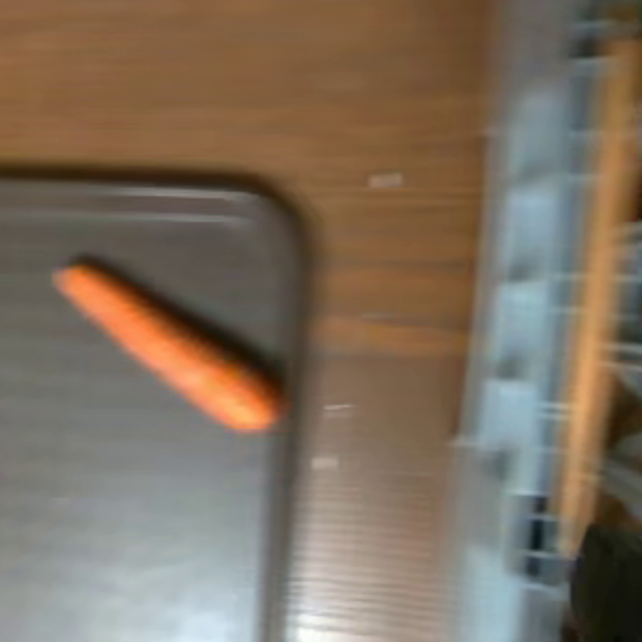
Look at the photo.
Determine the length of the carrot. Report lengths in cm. 14.0 centimeters
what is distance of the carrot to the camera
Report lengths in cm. 35.7 centimeters
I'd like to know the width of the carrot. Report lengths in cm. 2.8 centimeters
